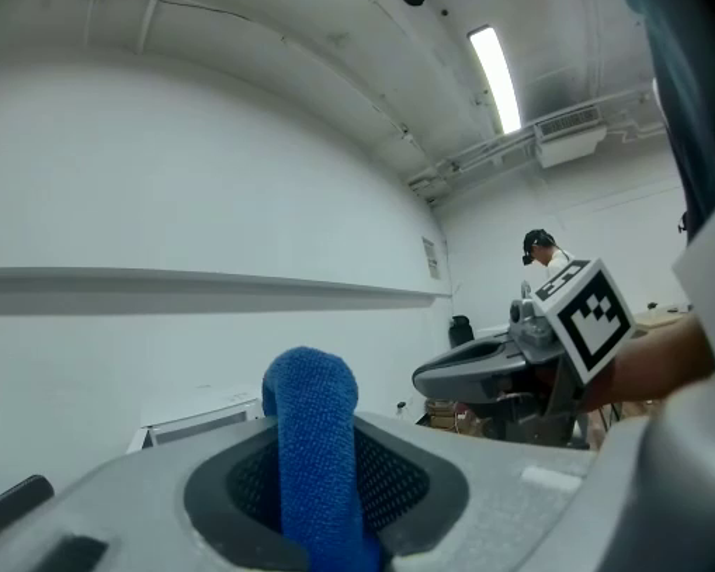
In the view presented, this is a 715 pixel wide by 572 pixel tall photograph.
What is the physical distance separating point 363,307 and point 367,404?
2.596 feet

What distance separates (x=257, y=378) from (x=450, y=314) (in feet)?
10.31

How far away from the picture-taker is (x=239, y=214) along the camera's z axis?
3.203 ft

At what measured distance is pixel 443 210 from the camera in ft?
11.60

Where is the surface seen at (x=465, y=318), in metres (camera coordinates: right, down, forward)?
(1.609, 0.449, 3.021)

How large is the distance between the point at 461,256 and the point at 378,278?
214.5 centimetres

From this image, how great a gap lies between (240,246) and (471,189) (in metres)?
3.62

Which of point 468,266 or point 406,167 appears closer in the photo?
point 406,167

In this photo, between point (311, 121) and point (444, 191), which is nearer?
point (311, 121)

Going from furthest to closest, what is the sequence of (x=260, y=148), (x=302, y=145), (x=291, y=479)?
(x=302, y=145) > (x=260, y=148) > (x=291, y=479)

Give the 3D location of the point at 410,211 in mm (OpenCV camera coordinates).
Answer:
(709, -977, 2759)

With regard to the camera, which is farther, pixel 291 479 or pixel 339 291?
pixel 339 291

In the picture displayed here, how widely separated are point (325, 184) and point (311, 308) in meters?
0.96

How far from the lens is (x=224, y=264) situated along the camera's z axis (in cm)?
85.6

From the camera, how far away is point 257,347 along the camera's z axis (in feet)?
3.35

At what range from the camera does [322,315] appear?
1.42 metres

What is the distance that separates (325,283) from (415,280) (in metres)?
1.26

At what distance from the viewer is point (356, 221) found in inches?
68.77

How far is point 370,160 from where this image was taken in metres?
2.31

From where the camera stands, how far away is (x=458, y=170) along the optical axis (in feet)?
9.24

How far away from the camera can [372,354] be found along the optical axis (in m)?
1.71

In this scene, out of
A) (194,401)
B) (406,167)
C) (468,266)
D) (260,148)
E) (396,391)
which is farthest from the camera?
(468,266)

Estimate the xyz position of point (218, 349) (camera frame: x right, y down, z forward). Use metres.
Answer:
(-0.672, 0.302, 0.862)
